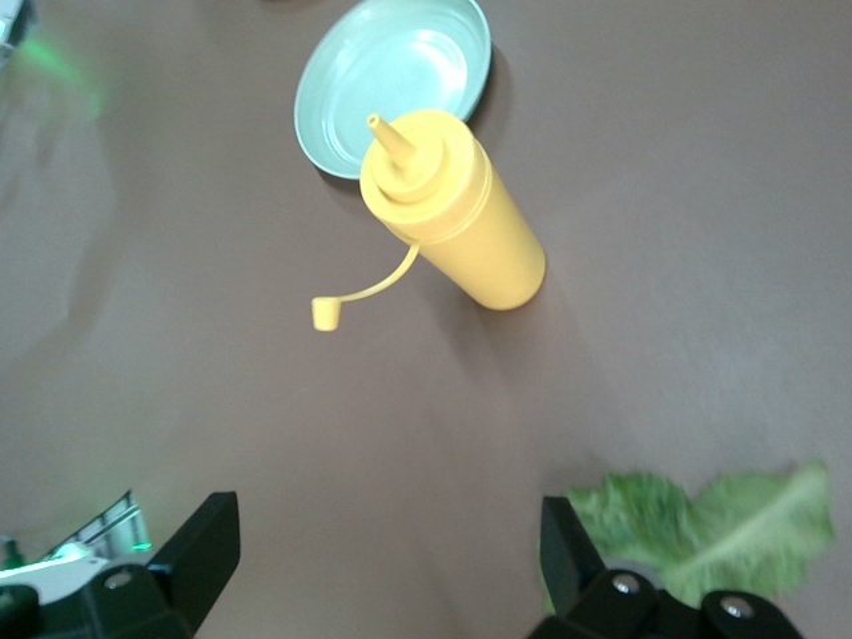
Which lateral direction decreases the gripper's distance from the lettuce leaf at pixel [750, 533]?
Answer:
Right.
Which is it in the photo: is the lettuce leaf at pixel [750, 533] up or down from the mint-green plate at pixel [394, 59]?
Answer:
Down.
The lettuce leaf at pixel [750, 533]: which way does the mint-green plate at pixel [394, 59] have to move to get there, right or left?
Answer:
Right.
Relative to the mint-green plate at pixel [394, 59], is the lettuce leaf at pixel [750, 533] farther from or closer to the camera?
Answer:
Closer.
